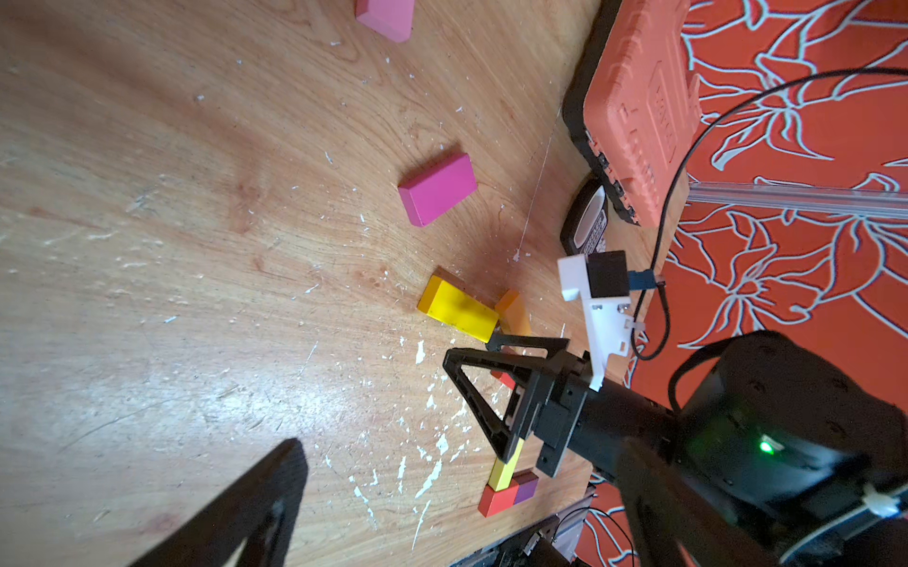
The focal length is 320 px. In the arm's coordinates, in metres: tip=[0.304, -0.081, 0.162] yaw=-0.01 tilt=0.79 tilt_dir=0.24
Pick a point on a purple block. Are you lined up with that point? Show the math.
Purple block: pixel (528, 481)
Spot straight below the gripper: (294, 310)
Offset right in the image ≈ 0.261 m
Offset up in the image ≈ -0.319 m
Image right, in the arm's axes = (cos(yaw), sin(yaw)) = (cos(-0.01), sin(-0.01)) = (1.000, -0.010)
Image up, in the arm's axes = (-sin(yaw), cos(yaw)) = (0.010, 1.000)
Move = offset right × image right + offset up × image up = 0.261 × (1.000, -0.010) + (-0.319) × (0.010, 1.000) = (0.258, -0.322) m
Target = tip + move = (0.304, -0.081) + (0.258, -0.322) = (0.562, -0.403) m
Distance to move = √(0.258² + (-0.322)²) = 0.413 m
Lined up (within 0.02 m)? 0.413 ≥ 0.02, so no
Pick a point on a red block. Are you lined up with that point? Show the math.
Red block: pixel (496, 502)
Spot straight below the gripper: (294, 310)
Offset right in the image ≈ 0.191 m
Offset up in the image ≈ -0.297 m
Image right, in the arm's axes = (cos(yaw), sin(yaw)) = (cos(-0.01), sin(-0.01)) = (1.000, -0.010)
Image up, in the arm's axes = (-sin(yaw), cos(yaw)) = (0.010, 1.000)
Move = offset right × image right + offset up × image up = 0.191 × (1.000, -0.010) + (-0.297) × (0.010, 1.000) = (0.188, -0.299) m
Target = tip + move = (0.304, -0.081) + (0.188, -0.299) = (0.492, -0.380) m
Distance to move = √(0.188² + (-0.299)²) = 0.353 m
Lined up (within 0.02 m)? 0.353 ≥ 0.02, so no
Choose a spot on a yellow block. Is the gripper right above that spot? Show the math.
Yellow block: pixel (446, 304)
Spot straight below the gripper: (294, 310)
Offset right in the image ≈ 0.110 m
Offset up in the image ≈ -0.023 m
Image right, in the arm's axes = (cos(yaw), sin(yaw)) = (cos(-0.01), sin(-0.01)) = (1.000, -0.010)
Image up, in the arm's axes = (-sin(yaw), cos(yaw)) = (0.010, 1.000)
Move = offset right × image right + offset up × image up = 0.110 × (1.000, -0.010) + (-0.023) × (0.010, 1.000) = (0.110, -0.024) m
Target = tip + move = (0.304, -0.081) + (0.110, -0.024) = (0.414, -0.105) m
Distance to move = √(0.110² + (-0.024)²) = 0.113 m
Lined up (within 0.02 m)? 0.113 ≥ 0.02, so no
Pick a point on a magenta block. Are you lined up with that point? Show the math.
Magenta block: pixel (436, 190)
Spot straight below the gripper: (294, 310)
Offset right in the image ≈ 0.099 m
Offset up in the image ≈ 0.063 m
Image right, in the arm's axes = (cos(yaw), sin(yaw)) = (cos(-0.01), sin(-0.01)) = (1.000, -0.010)
Image up, in the arm's axes = (-sin(yaw), cos(yaw)) = (0.010, 1.000)
Move = offset right × image right + offset up × image up = 0.099 × (1.000, -0.010) + 0.063 × (0.010, 1.000) = (0.100, 0.062) m
Target = tip + move = (0.304, -0.081) + (0.100, 0.062) = (0.404, -0.019) m
Distance to move = √(0.100² + 0.062²) = 0.118 m
Lined up (within 0.02 m)? 0.118 ≥ 0.02, so no
